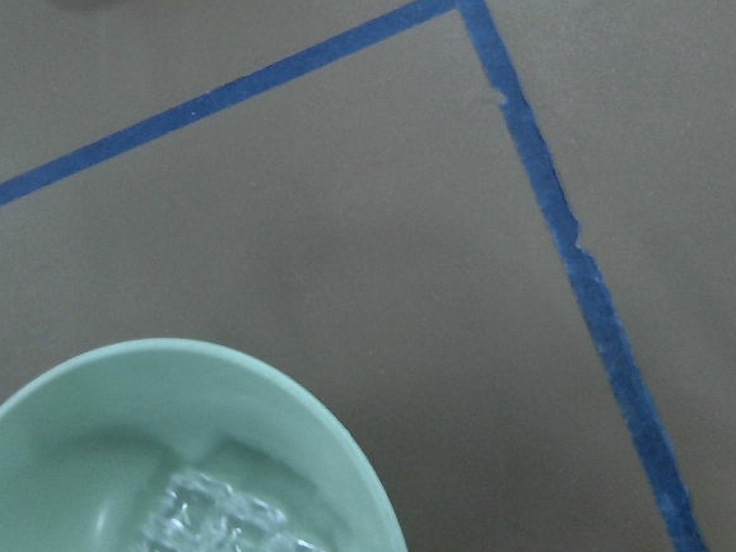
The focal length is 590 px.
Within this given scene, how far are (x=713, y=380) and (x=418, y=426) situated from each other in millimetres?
90

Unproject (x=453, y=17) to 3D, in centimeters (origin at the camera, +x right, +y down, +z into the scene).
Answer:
(3.1, -9.5, 21.8)

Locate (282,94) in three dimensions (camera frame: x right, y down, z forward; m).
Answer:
(-0.033, -0.070, 0.227)

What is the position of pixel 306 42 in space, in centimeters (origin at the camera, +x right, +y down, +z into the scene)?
(-2.4, -9.1, 22.9)

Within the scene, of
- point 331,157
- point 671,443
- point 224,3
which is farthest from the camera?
point 224,3

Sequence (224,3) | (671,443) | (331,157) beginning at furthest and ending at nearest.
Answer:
(224,3) → (331,157) → (671,443)

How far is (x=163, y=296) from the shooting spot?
22.3cm

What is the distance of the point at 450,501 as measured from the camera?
0.187 metres

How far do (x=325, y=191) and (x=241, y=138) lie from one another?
42mm

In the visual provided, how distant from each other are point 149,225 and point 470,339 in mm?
131

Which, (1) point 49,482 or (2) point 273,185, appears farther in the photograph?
(2) point 273,185

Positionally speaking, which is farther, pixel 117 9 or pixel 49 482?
pixel 117 9

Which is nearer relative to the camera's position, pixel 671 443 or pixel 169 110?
pixel 671 443

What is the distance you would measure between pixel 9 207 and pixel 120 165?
0.054 meters

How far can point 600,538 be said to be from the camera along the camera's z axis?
0.176 meters

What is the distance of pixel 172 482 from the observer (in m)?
0.192

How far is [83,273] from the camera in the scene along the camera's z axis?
0.763ft

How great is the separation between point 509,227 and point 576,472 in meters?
0.080

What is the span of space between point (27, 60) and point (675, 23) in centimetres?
26.1

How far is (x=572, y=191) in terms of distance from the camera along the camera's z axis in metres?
0.197

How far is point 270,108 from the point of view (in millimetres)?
227

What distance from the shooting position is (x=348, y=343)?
20.4cm

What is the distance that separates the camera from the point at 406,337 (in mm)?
200
